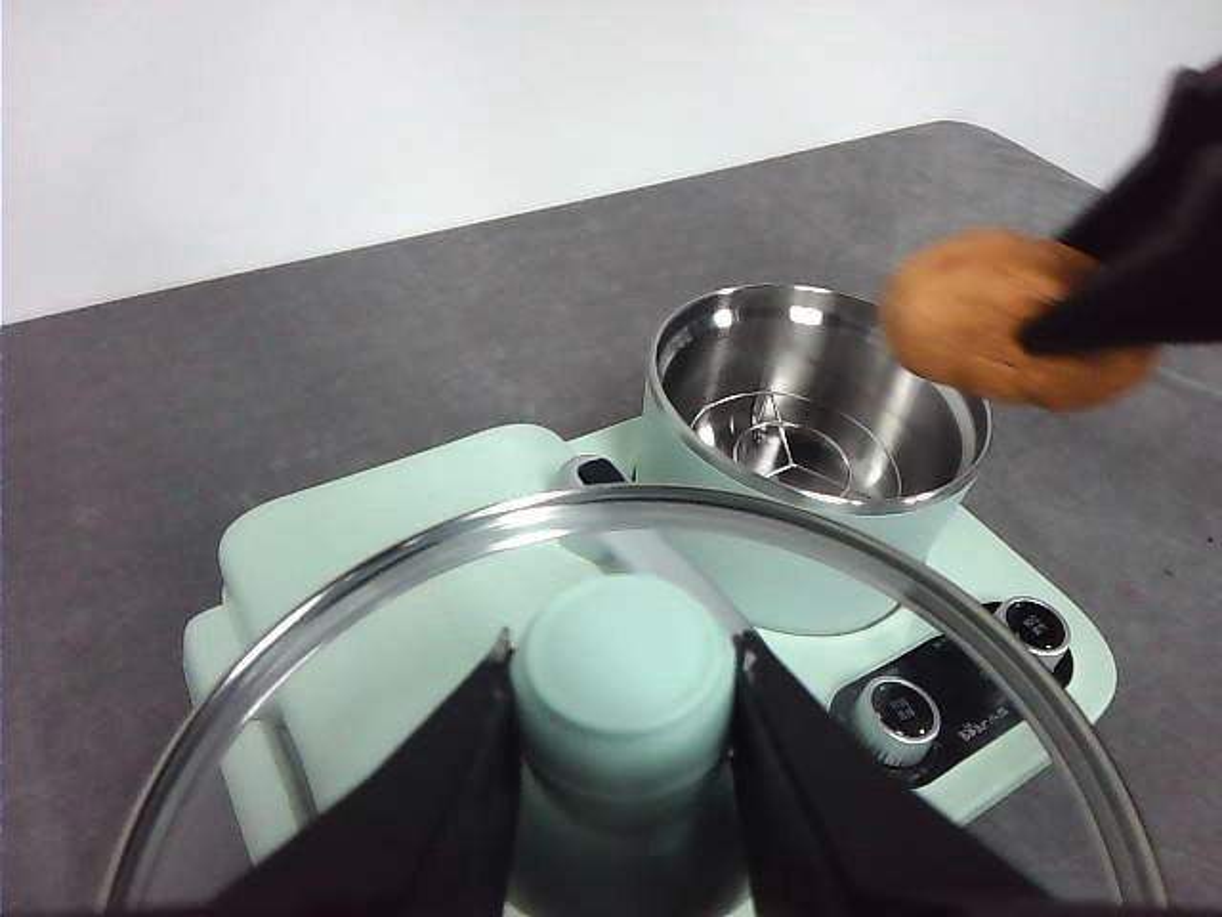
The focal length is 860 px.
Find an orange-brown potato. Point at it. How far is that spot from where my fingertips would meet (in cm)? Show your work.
Where the fingertips would meet: at (631, 667), depth ≈ 12.3 cm
Orange-brown potato: at (961, 297), depth ≈ 25.2 cm
Forward = object depth - fingertip depth = 25.2 - 12.3 = 12.9 cm
Right of the fingertips ≈ 9.7 cm
Down from the fingertips ≈ -7.7 cm
Total distance = sqrt(forward^2 + right^2 + down^2) = sqrt(12.9^2 + 9.7^2 + (-7.7)^2) = 17.9 cm
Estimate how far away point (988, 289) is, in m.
0.249
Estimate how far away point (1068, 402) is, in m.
0.251
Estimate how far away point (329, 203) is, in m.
0.653
